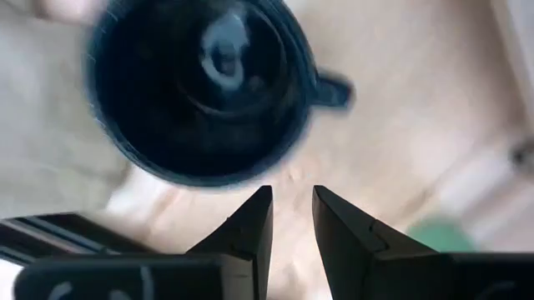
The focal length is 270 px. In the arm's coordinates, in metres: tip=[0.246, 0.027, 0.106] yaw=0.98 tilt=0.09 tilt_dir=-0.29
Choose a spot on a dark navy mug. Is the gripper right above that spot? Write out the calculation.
Dark navy mug: at (204, 40)
Spot straight below the gripper: (278, 116)
Gap right in the picture ≈ -0.050 m
Gap up in the picture ≈ 0.057 m
Picture right, in the arm's axes = (cos(yaw), sin(yaw)) = (cos(0.98), sin(0.98)) = (0.557, 0.830)
Picture up, in the arm's axes = (-sin(yaw), cos(yaw)) = (-0.830, 0.557)
Move = gap right * picture right + gap up * picture up = -0.050 * (0.557, 0.830) + 0.057 * (-0.830, 0.557) = (-0.075, -0.010) m
Target = tip + move = (0.246, 0.027) + (-0.075, -0.010) = (0.171, 0.017) m
Distance to move = sqrt((-0.075)^2 + (-0.010)^2) = 0.076 m
Lined up (within 0.02 m)? 0.076 >= 0.02, so no
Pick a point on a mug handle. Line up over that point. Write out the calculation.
Mug handle: at (335, 87)
Spot straight below the gripper: (278, 116)
Gap right in the picture ≈ 0.024 m
Gap up in the picture ≈ 0.036 m
Picture right, in the arm's axes = (cos(yaw), sin(yaw)) = (cos(0.98), sin(0.98)) = (0.557, 0.830)
Picture up, in the arm's axes = (-sin(yaw), cos(yaw)) = (-0.830, 0.557)
Move = gap right * picture right + gap up * picture up = 0.024 * (0.557, 0.830) + 0.036 * (-0.830, 0.557) = (-0.017, 0.040) m
Target = tip + move = (0.246, 0.027) + (-0.017, 0.040) = (0.229, 0.067) m
Distance to move = sqrt((-0.017)^2 + 0.040^2) = 0.043 m
Lined up already (within 0.02 m)? 0.043 >= 0.02, so no
